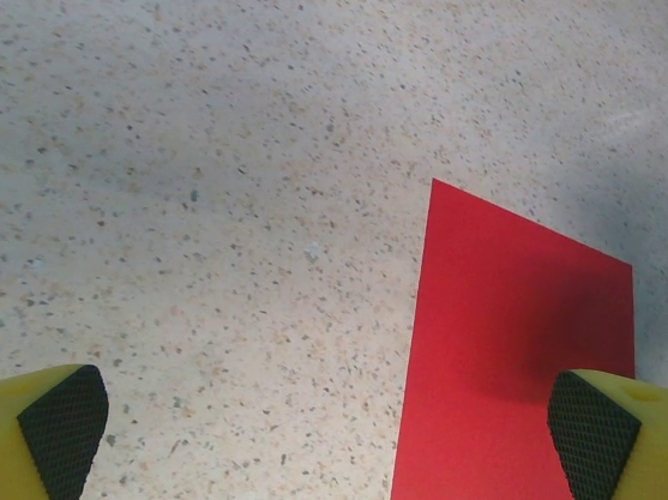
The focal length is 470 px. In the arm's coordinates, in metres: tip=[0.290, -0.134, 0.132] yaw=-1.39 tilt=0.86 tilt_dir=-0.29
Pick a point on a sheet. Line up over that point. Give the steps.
Sheet: pixel (512, 339)
Where the gripper would land: (193, 366)
Error right in the image ≈ 0.187 m
Error up in the image ≈ 0.014 m
Image right, in the arm's axes = (cos(yaw), sin(yaw)) = (cos(-1.39), sin(-1.39)) = (0.180, -0.984)
Image up, in the arm's axes = (-sin(yaw), cos(yaw)) = (0.984, 0.180)
Move = error right × image right + error up × image up = 0.187 × (0.180, -0.984) + 0.014 × (0.984, 0.180) = (0.047, -0.181) m
Target = tip + move = (0.290, -0.134) + (0.047, -0.181) = (0.337, -0.315) m
Distance to move = √(0.047² + (-0.181)²) = 0.187 m
Lined up to begin with (within 0.02 m)? 0.187 ≥ 0.02, so no
